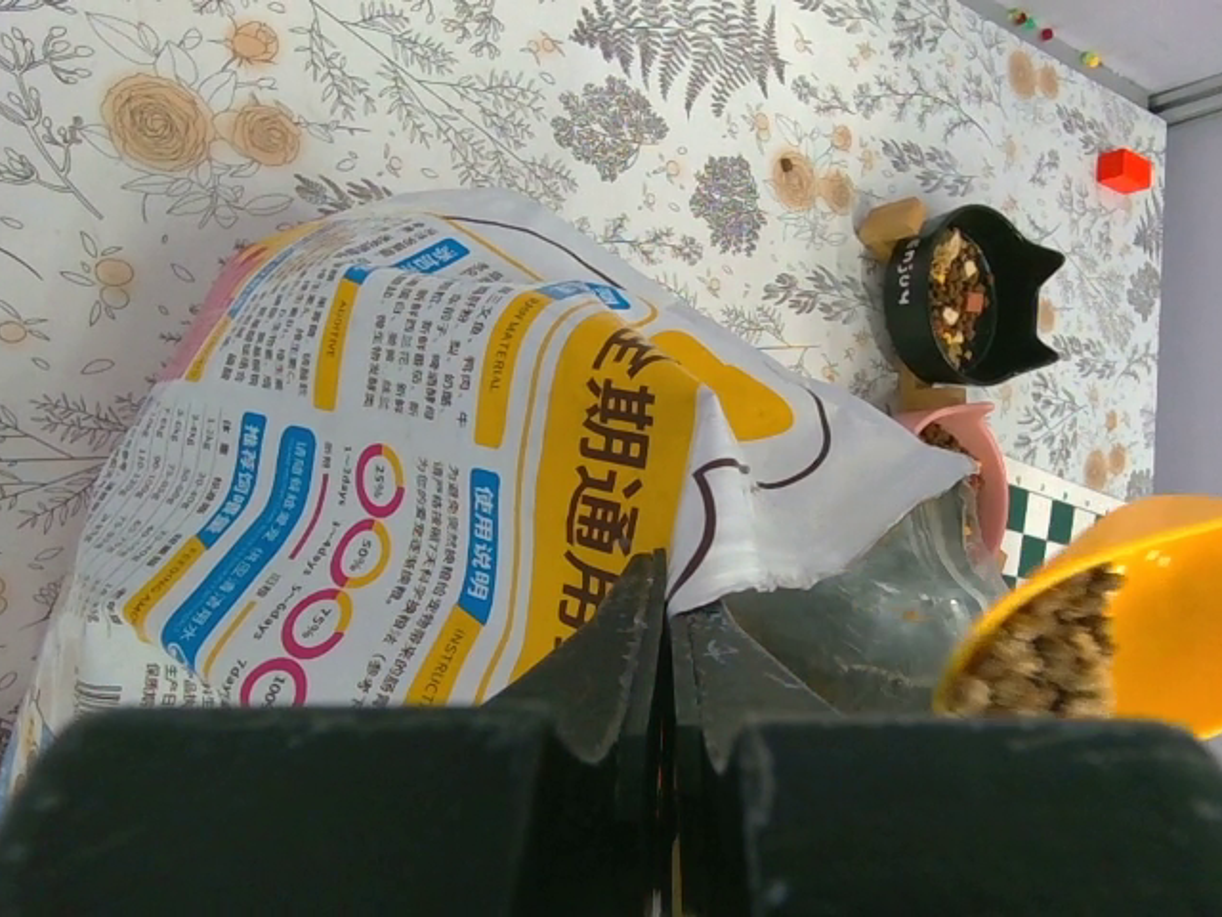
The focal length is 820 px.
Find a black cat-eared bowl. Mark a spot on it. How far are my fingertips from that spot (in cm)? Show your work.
Where the fingertips would meet: at (665, 571), depth: about 14.9 cm
Black cat-eared bowl: at (970, 297), depth: about 59.5 cm
Forward = object depth - fingertip depth = 59.5 - 14.9 = 44.6 cm
Right of the fingertips: about 21.5 cm
Down from the fingertips: about -14.2 cm
Total distance = sqrt(forward^2 + right^2 + down^2) = sqrt(44.6^2 + 21.5^2 + (-14.2)^2) = 51.5 cm
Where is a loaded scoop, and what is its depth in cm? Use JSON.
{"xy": [1201, 610], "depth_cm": 20.4}
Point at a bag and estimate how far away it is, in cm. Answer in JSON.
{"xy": [436, 440], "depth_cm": 19.6}
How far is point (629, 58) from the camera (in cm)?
46.8
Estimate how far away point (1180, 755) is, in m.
0.033
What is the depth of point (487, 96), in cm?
42.0
